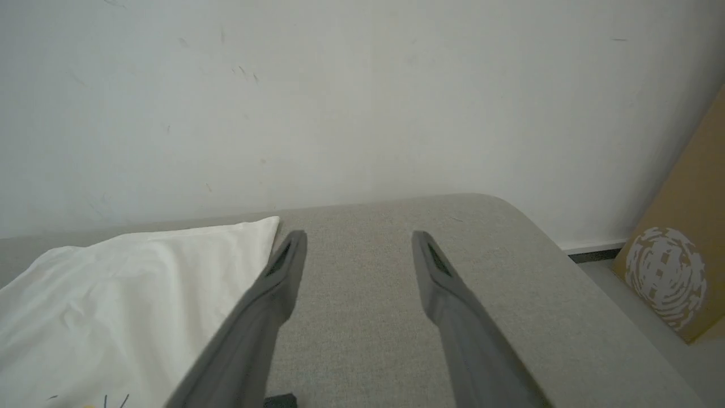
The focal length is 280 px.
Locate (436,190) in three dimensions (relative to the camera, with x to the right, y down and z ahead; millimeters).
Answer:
(170, -27, 622)

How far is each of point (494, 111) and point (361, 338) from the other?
478 mm

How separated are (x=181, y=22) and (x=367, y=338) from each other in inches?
20.05

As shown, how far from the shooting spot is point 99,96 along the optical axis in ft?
1.508

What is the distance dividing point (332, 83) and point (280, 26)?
11.4 centimetres

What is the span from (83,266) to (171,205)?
244 mm

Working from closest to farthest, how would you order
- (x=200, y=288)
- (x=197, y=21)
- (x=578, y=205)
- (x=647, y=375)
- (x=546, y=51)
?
(x=647, y=375) → (x=200, y=288) → (x=197, y=21) → (x=546, y=51) → (x=578, y=205)

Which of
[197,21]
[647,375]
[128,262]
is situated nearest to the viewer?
[647,375]

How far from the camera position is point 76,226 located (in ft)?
1.978

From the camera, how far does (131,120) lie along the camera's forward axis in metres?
0.487

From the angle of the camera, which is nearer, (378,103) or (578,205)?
(378,103)

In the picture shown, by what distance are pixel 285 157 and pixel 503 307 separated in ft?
1.456

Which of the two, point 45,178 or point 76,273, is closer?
point 76,273

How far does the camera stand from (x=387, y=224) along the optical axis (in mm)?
419

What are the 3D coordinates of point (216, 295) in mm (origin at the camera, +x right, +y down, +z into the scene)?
(-159, 103, 308)

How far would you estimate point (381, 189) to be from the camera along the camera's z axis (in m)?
0.609

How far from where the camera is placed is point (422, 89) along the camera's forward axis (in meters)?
0.498

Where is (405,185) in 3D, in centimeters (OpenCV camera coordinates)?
(10.0, -3.7, 60.9)

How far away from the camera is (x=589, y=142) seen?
0.584 metres

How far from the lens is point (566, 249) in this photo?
751 millimetres

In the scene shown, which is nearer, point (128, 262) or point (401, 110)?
point (128, 262)

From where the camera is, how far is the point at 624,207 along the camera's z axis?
694mm

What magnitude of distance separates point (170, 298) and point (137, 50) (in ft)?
1.287
